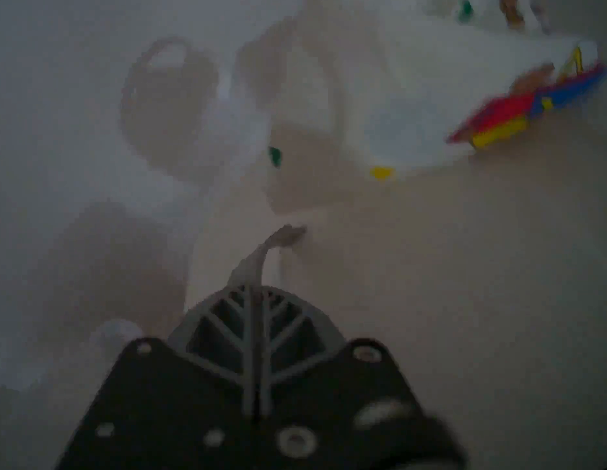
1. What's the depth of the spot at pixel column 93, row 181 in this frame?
Around 317 mm
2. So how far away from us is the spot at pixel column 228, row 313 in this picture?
Around 103 mm
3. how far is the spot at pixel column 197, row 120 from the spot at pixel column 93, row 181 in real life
Around 139 mm
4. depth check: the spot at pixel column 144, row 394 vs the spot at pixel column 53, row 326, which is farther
The spot at pixel column 53, row 326
